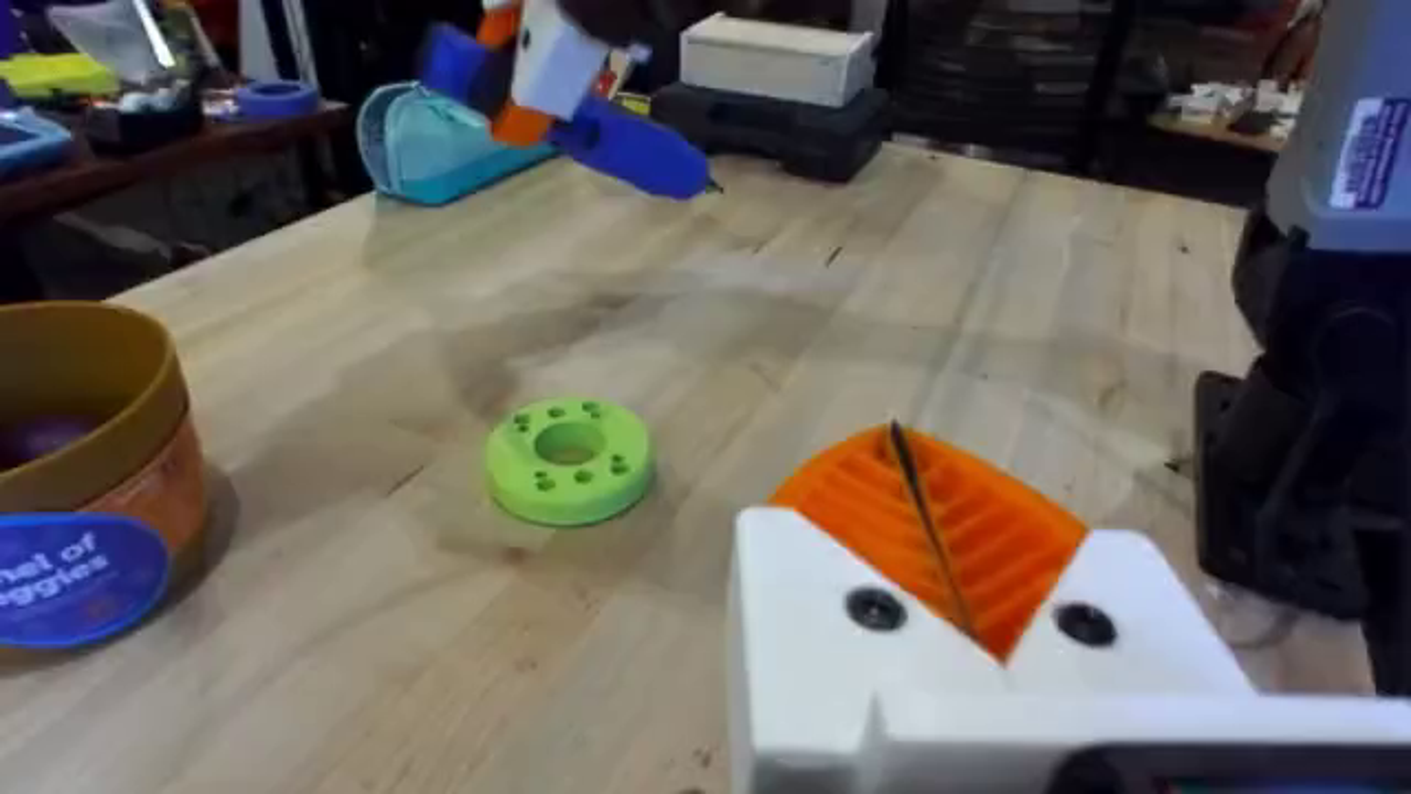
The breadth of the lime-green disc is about 8.4cm.
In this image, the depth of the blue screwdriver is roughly 48.5cm.
